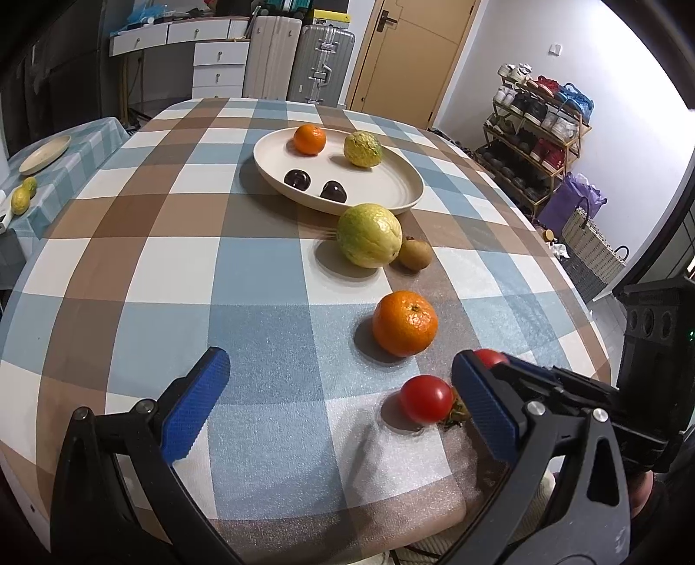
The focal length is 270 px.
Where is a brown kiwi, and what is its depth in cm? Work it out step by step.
Pixel: (416, 254)
Edge pixels: (411, 270), (420, 240)
Span in the image = √((420 - 411)² + (270 - 240)²) = 31 px
Real span ≈ 2.6 cm
Depth = focal length · real span / span in the image = 270 · 2.6 / 31 = 22.6 cm
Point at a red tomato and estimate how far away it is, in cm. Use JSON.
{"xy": [425, 397], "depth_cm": 12.5}
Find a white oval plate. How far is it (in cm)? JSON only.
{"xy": [394, 185], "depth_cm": 32.3}
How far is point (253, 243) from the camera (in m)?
0.21
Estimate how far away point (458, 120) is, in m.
2.15
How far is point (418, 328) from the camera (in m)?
0.15
